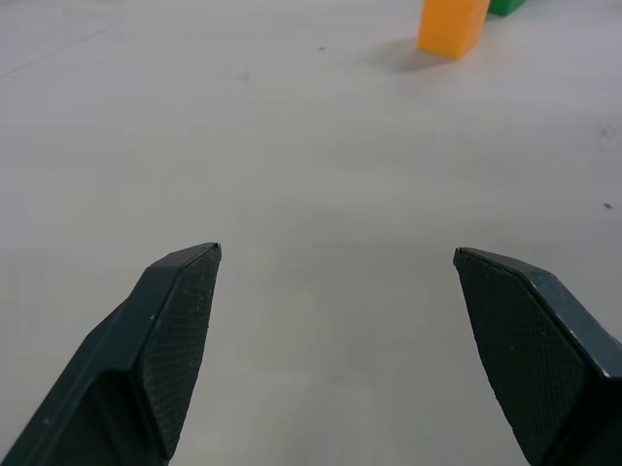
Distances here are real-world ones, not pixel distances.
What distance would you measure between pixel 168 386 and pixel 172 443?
11mm

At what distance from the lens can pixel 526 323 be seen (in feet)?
0.230

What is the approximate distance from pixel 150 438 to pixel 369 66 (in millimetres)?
255

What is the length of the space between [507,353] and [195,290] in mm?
65

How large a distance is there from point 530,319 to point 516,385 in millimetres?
14

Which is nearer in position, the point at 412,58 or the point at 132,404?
the point at 132,404

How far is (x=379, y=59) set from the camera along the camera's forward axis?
26.3 centimetres

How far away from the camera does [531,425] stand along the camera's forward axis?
6.8 cm

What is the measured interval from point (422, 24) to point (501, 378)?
266 millimetres

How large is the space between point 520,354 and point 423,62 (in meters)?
0.232

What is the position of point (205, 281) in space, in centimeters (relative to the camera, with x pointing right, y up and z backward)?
(-2.4, -1.1, -8.8)

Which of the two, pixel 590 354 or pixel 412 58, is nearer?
pixel 590 354

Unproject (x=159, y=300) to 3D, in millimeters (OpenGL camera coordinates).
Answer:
(-26, -12, -67)

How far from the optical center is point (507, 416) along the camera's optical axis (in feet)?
0.247

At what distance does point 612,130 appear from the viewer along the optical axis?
0.621 ft

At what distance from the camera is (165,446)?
0.065 metres

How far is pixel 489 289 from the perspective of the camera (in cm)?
8.4

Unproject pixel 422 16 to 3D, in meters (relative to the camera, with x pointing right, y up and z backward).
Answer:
(0.079, 0.156, -0.271)

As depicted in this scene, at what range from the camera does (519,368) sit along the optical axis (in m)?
0.072

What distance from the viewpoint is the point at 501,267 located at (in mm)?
80

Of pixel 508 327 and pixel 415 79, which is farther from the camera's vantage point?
pixel 415 79
